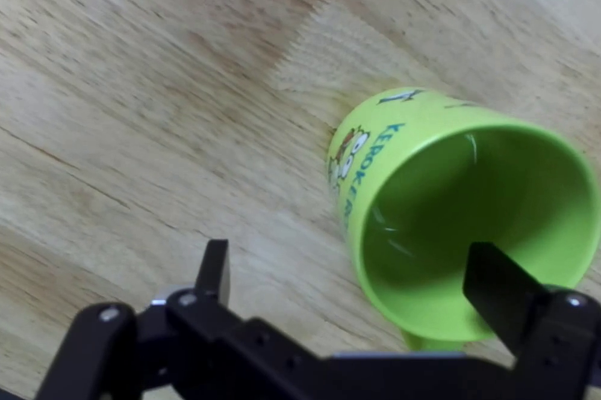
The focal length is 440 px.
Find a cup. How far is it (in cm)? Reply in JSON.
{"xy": [457, 209], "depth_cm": 23.7}
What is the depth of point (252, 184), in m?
0.248
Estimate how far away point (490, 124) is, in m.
0.136
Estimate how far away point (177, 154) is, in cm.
24.2
